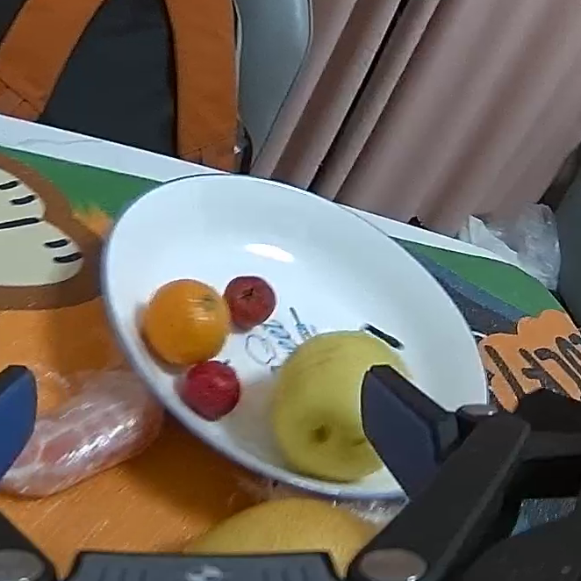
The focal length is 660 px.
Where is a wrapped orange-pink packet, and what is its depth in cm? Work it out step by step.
Position in the image: (82, 431)
Endpoints: (49, 413), (103, 469)
Apparent span = √((103 − 49)² + (469 − 413)²) = 78 px
Physical span ≈ 3.0 cm
Depth = focal length × physical span / apparent span = 660 × 3.0 / 78 = 25.4 cm
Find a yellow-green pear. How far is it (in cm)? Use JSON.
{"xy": [327, 418], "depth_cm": 23.9}
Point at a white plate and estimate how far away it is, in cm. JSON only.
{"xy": [340, 242], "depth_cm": 38.5}
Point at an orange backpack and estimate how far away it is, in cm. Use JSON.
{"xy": [104, 32], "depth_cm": 62.8}
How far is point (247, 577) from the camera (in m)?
0.059
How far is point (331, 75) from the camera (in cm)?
158.2
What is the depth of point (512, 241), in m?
1.949
